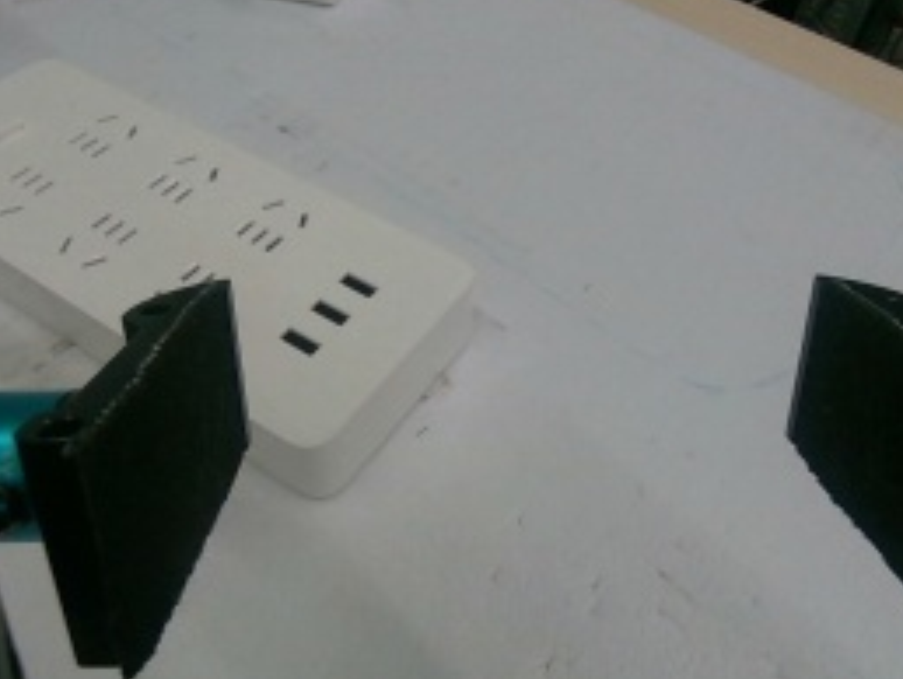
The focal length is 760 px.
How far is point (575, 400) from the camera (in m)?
0.253
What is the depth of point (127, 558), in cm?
7.8
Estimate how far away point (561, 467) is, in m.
0.238
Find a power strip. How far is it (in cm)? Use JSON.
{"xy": [96, 204], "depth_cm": 25.9}
